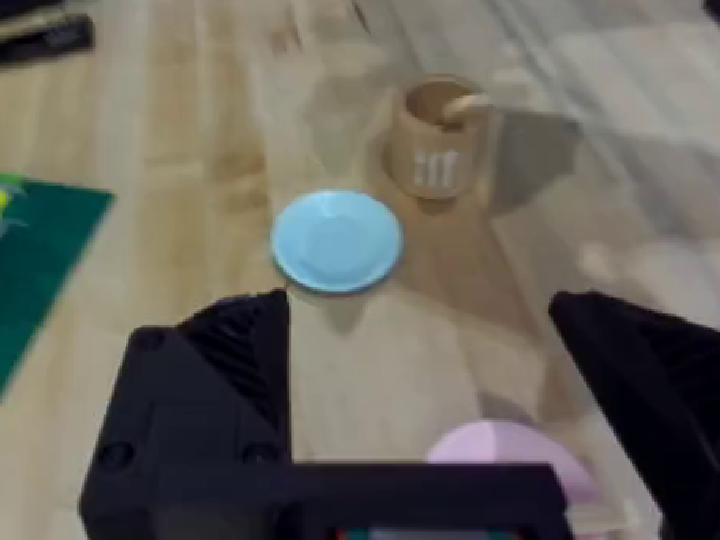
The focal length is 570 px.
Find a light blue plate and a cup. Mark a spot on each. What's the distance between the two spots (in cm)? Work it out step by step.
Light blue plate: pixel (335, 234), depth ≈ 36.6 cm
Cup: pixel (444, 106), depth ≈ 37.2 cm
Difference in the image plane ≈ 10.9 cm
Depth difference = 37.2 − 36.6 = 0.6 cm
Total distance = √(difference in the image plane² + depth difference²) = √(10.9² + 0.6²) = 10.9 cm
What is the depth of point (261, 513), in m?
0.09
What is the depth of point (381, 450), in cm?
28.6
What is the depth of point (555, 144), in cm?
40.0
